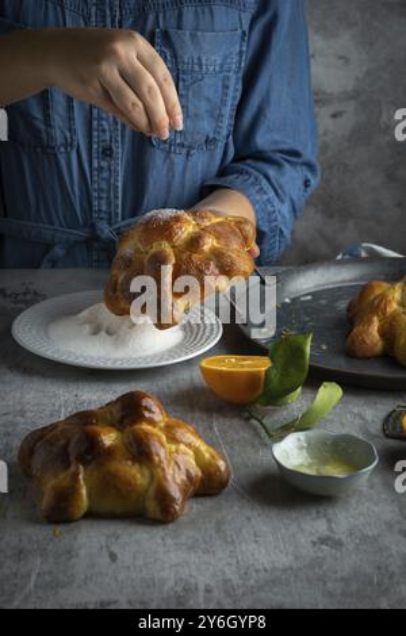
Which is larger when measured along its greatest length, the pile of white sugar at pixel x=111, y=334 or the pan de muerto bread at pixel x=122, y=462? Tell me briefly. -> the pan de muerto bread
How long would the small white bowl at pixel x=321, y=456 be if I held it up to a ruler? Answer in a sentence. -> It's about 0.09 m long.
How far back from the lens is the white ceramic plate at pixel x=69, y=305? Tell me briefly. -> Close to 1.52 m.
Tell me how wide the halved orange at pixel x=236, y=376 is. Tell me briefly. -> Probably around 0.06 m.
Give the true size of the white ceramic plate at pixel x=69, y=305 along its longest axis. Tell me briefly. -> Around 0.22 m, longest side.
